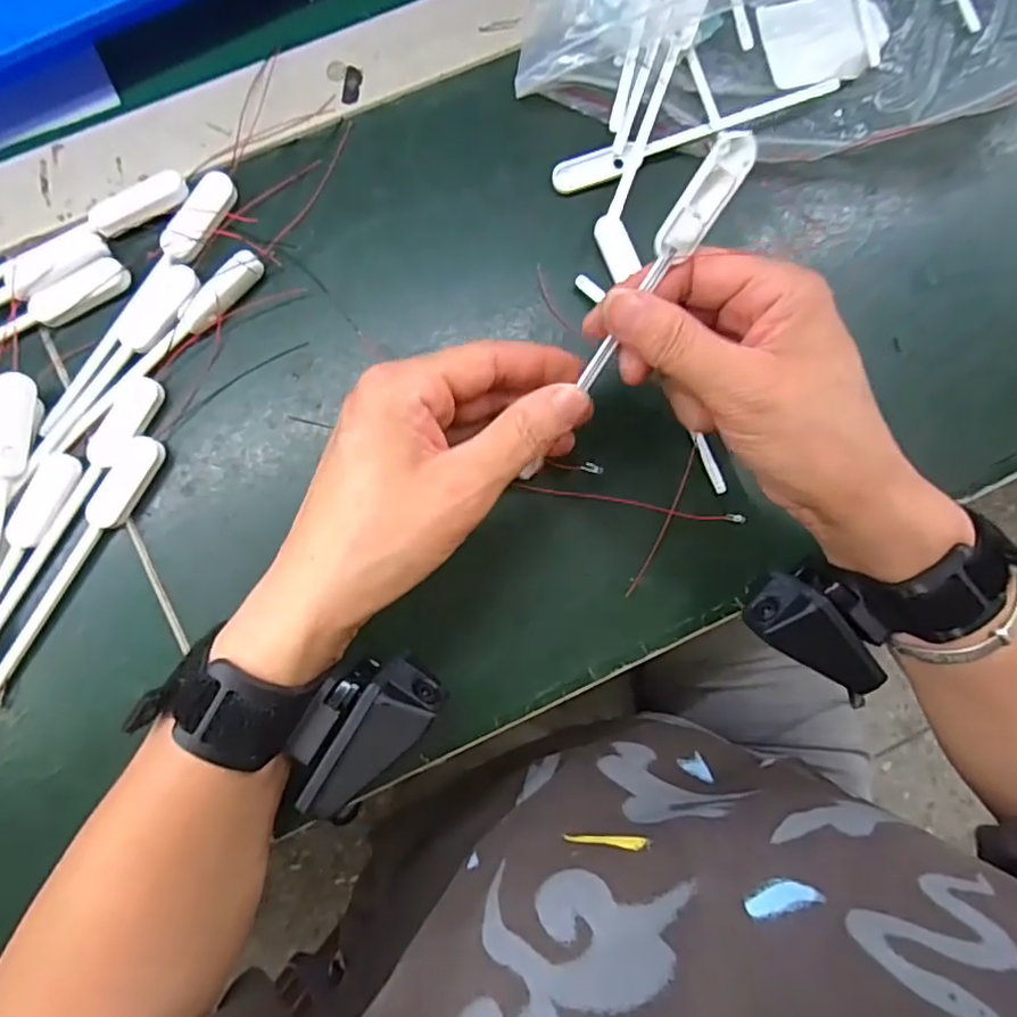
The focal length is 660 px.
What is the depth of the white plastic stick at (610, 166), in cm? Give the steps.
Opposite edges: (550, 182), (841, 84)
Real span ≈ 15.0 cm
Span in the image = √((841 - 550)² + (182 - 84)²) = 307 px
Depth = focal length · real span / span in the image = 660 · 15.0 / 307 = 32.2 cm
